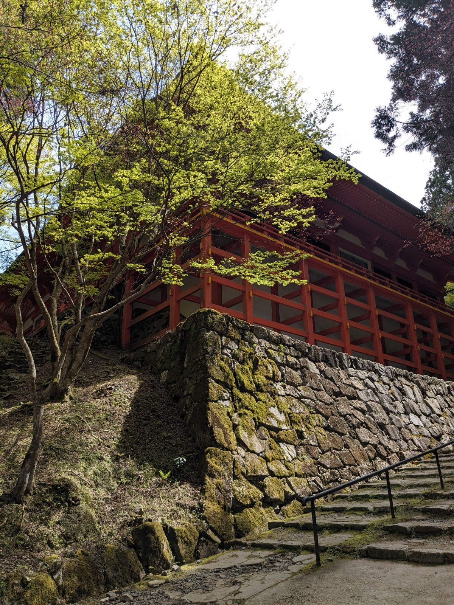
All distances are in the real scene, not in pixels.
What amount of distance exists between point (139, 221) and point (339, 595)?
5.96 m

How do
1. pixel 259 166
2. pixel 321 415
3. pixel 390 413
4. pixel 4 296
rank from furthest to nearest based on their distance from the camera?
pixel 4 296 > pixel 390 413 > pixel 321 415 > pixel 259 166

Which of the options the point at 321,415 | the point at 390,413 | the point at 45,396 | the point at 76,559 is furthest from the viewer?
the point at 390,413

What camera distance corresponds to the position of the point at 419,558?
4.29 meters

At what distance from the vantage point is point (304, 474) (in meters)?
7.84

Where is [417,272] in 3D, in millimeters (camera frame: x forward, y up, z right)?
(19766, 1408, 9048)

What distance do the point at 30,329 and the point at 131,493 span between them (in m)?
15.7

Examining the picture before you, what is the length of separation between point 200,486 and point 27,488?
7.81ft

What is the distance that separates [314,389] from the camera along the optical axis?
9398 millimetres

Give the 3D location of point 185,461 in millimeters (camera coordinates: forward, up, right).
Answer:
(6477, -2477, -649)

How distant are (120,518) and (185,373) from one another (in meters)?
3.07

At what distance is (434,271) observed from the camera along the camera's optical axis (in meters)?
20.7

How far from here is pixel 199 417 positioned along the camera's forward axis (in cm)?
704

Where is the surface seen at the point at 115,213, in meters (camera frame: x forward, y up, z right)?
(6.29, 1.34, -1.69)

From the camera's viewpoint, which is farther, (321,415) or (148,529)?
(321,415)

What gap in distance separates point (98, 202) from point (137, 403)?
3.86m

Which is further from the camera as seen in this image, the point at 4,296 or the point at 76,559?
the point at 4,296

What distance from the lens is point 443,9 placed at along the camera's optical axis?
13273mm

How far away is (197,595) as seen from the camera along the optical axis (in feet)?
14.1

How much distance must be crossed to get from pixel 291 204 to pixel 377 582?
31.4 feet

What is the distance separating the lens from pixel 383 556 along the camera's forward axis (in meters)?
4.56

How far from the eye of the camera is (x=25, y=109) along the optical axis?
563 centimetres

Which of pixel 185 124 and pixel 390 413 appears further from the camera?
pixel 390 413
